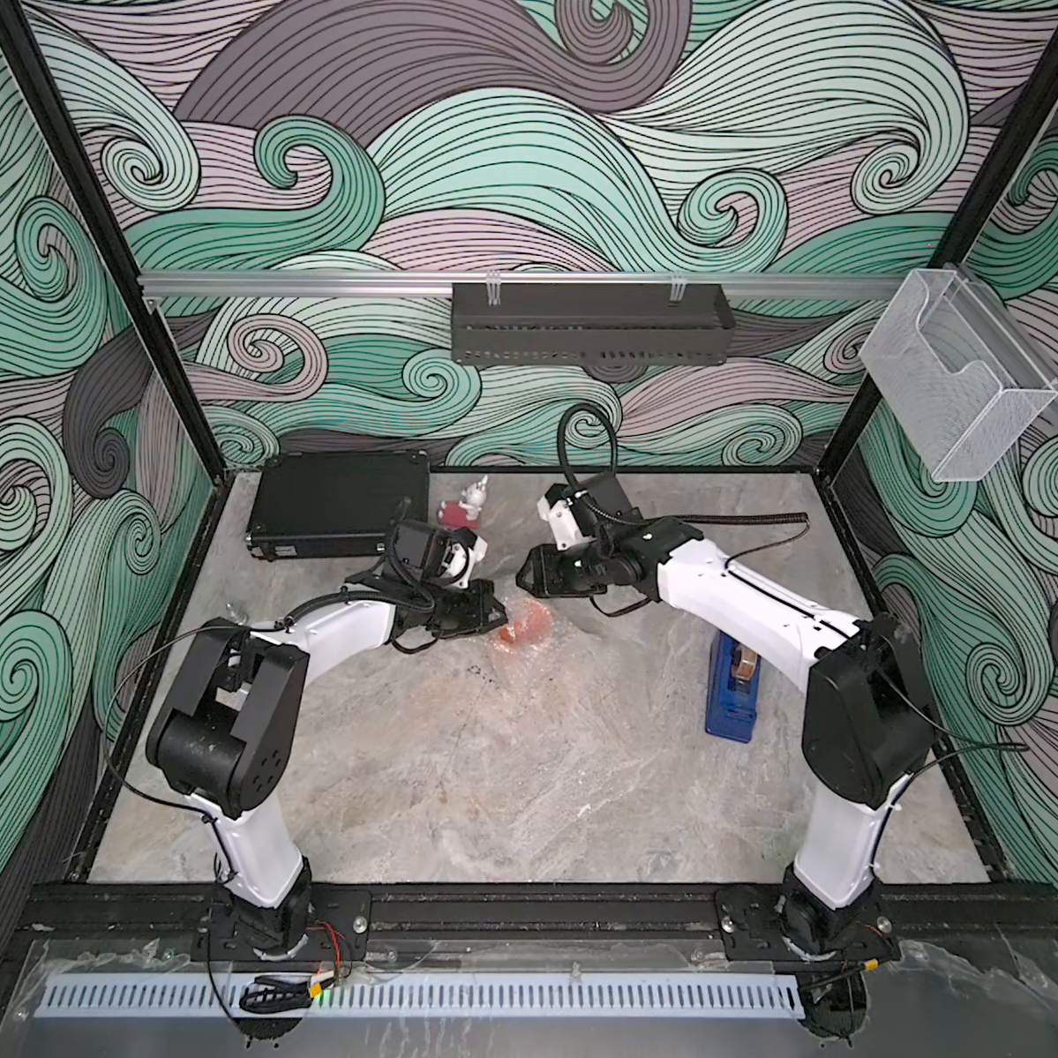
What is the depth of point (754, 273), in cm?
97.3
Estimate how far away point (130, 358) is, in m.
0.990
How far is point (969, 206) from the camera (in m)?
0.879
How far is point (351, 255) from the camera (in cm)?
94.8
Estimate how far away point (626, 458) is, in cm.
125.8
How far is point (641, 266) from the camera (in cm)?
96.8
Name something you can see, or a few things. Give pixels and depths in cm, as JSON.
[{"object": "white slotted cable duct", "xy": [59, 994], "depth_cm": 70.9}, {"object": "black base rail", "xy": [62, 924], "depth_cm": 76.1}, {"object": "black hard case", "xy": [314, 493], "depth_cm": 113.4}]
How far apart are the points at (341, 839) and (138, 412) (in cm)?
71.8
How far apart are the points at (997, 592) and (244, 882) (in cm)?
98.6
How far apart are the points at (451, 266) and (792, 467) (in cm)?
77.5
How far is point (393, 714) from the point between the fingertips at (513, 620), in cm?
22.0
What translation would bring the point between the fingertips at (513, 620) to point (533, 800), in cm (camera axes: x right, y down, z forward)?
2.5, 22.7, -6.8
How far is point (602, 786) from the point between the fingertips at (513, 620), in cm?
25.0
